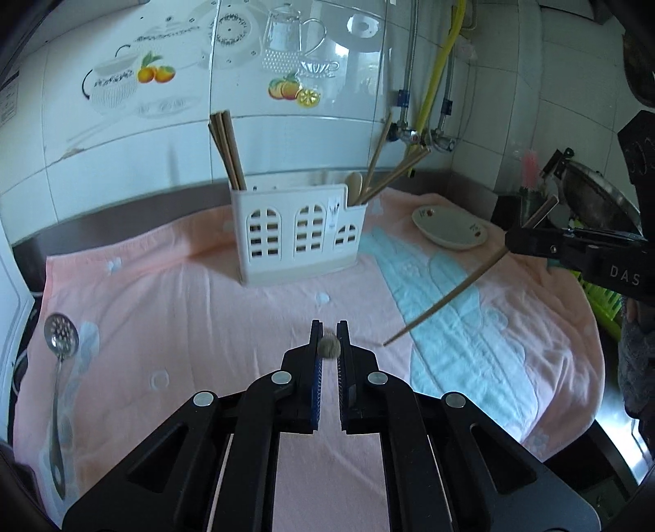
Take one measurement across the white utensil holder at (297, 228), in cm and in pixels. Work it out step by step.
Actual span ≈ 15.7 cm
Opposite edges: (295, 172), (308, 277)
Span in pixels = √((308 - 295)² + (277 - 172)²) = 106 px
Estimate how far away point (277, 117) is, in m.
0.381
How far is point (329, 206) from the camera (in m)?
0.328
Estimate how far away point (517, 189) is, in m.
0.613
